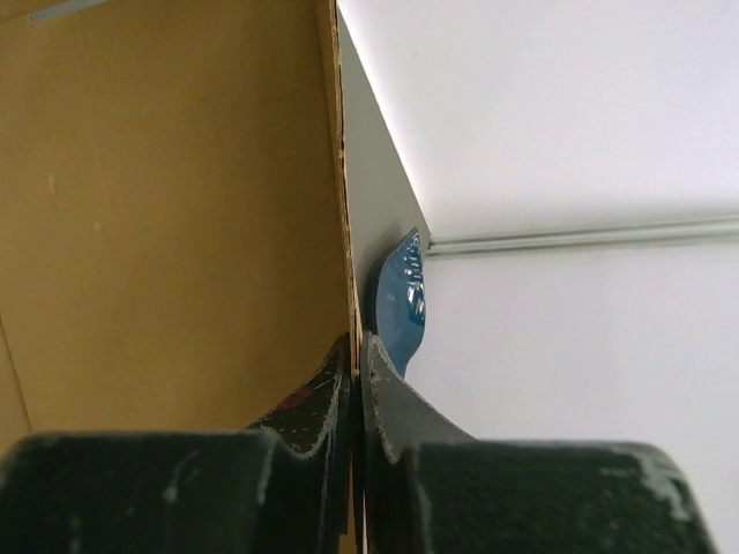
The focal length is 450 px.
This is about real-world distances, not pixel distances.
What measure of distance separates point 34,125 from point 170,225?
2.75 inches

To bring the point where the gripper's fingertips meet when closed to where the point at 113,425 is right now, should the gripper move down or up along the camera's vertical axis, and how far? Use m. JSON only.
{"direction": "down", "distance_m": 0.042}

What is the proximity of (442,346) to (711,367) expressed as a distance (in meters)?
0.347

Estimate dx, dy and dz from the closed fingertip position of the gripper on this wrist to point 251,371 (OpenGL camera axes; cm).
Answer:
(-4.4, -1.6, -3.2)

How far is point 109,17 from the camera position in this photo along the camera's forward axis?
6.62 inches

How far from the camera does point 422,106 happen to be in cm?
64.8

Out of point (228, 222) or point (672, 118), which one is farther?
point (672, 118)

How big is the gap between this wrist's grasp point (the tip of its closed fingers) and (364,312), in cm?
39.8

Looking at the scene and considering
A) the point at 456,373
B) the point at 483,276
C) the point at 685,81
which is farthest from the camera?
the point at 483,276

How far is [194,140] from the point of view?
0.564 feet

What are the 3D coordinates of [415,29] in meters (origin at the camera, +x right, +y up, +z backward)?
(0.058, 0.317, -0.565)

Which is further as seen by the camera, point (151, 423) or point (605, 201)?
point (605, 201)

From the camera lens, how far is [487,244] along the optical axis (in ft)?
2.644

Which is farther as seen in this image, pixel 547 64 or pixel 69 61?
pixel 547 64

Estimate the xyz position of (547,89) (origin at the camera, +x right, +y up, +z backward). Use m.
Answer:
(0.233, 0.249, -0.584)

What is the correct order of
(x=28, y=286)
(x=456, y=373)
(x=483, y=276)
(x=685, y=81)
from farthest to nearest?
(x=483, y=276) > (x=456, y=373) > (x=685, y=81) > (x=28, y=286)

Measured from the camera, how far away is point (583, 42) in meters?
0.529

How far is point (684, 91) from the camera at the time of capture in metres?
0.544

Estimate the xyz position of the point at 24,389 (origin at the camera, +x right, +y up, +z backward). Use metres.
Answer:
(-0.150, -0.047, -0.195)

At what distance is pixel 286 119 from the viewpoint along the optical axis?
0.554 ft

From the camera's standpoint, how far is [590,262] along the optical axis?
718 mm

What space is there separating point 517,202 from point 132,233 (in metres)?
0.664

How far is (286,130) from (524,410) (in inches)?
21.36

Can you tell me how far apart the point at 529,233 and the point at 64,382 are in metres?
0.725

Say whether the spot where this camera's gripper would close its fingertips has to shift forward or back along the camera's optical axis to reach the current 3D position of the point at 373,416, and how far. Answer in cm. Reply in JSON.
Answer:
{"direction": "back", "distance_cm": 6.6}

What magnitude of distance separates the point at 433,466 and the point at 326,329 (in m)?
0.143

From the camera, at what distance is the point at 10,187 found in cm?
18.4
